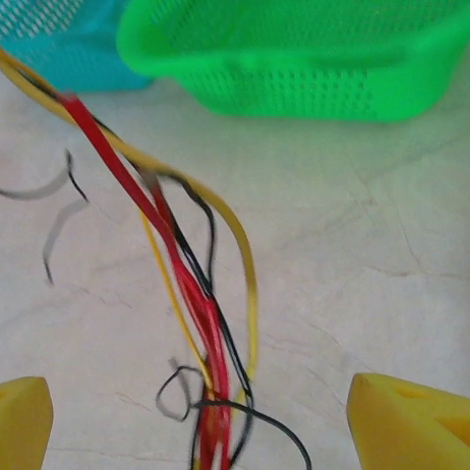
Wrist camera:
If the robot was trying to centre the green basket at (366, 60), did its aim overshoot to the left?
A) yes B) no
A)
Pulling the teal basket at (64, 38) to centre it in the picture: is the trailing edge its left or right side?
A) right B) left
B)
